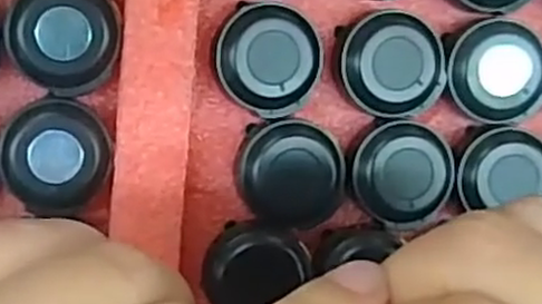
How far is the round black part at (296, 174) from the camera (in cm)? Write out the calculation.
Endpoints: (289, 119), (289, 228)
True size ≈ 3.1 cm
Apparent size = 228 − 119 = 109 px
Focal length ≈ 800 px
Depth = focal length × true size / apparent size = 800 × 3.1 / 109 = 22.8 cm
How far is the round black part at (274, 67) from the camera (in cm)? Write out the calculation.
Endpoints: (268, 2), (268, 118)
True size ≈ 3.2 cm
Apparent size = 118 − 2 = 116 px
Depth = focal length × true size / apparent size = 800 × 3.2 / 116 = 22.1 cm
